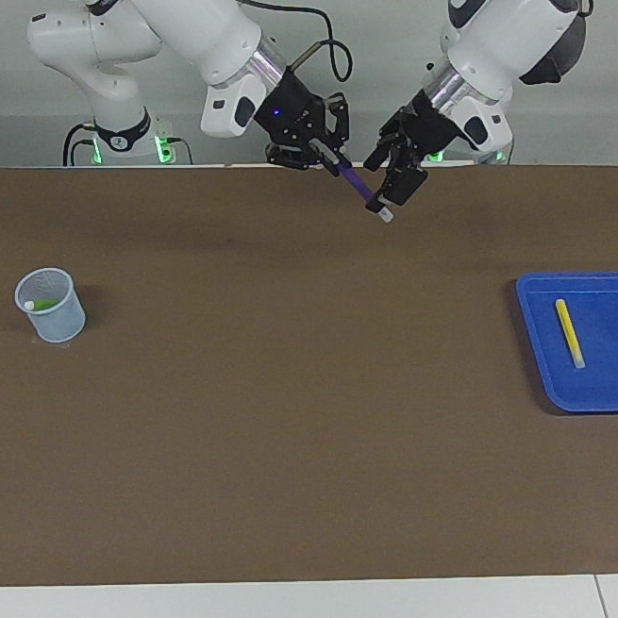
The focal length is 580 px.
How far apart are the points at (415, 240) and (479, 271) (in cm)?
13.6
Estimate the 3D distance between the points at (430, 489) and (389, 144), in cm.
50.8
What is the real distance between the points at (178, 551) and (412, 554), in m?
0.325
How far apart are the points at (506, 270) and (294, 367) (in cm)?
44.3
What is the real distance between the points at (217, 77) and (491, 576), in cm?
73.4
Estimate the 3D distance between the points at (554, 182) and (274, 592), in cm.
95.6
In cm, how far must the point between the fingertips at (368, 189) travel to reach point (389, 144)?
6.9
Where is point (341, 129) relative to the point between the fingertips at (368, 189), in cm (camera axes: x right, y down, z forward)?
-4.5, -6.5, -8.4
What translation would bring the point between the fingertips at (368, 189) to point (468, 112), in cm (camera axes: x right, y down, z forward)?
10.0, -6.5, -16.0
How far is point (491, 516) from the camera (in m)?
0.839
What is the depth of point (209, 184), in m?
1.211
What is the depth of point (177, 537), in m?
0.816
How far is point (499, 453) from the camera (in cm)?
89.3
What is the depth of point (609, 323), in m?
1.021
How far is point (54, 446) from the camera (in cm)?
88.6
